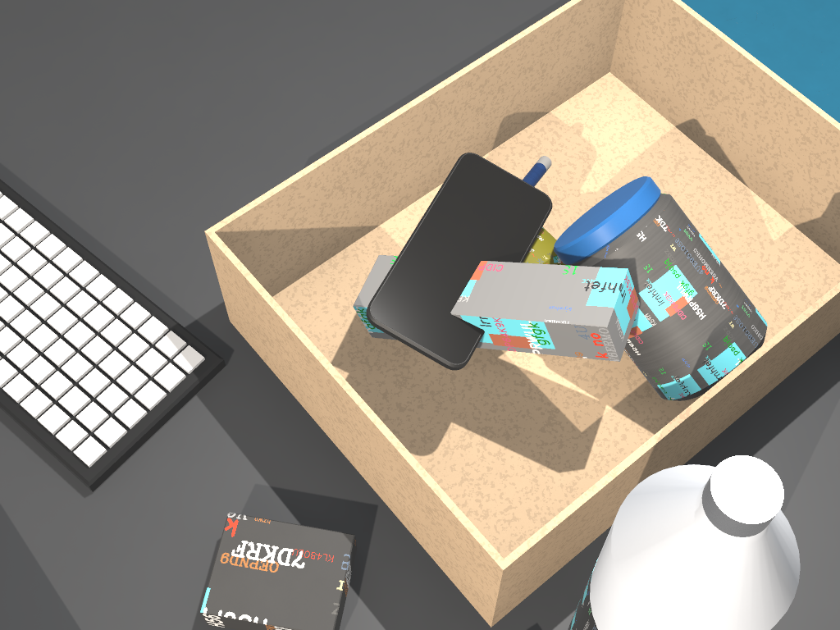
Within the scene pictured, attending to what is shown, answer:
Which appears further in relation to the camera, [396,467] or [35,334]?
[35,334]

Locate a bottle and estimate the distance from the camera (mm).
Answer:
(696, 554), 493 mm

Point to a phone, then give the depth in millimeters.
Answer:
(451, 255), 777 millimeters

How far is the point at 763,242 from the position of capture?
902 mm

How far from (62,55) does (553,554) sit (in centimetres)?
61.7

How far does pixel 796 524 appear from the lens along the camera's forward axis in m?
0.788

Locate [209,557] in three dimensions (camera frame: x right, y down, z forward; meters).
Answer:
(-0.142, 0.164, 0.775)

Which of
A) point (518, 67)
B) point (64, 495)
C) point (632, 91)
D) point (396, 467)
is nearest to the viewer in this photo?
point (396, 467)

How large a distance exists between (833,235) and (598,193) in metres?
0.183

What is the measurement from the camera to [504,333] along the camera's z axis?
754 mm

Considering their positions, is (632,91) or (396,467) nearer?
(396,467)

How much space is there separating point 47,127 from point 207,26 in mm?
169

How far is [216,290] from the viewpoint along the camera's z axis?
0.881m

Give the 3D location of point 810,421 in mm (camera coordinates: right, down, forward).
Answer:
(282, 77, 827)

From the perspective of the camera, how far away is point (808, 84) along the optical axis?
193.2 cm

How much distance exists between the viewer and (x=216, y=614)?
2.382ft

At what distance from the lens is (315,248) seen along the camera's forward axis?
2.844ft

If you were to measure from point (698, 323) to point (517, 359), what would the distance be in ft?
0.484

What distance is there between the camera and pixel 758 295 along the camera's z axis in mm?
877
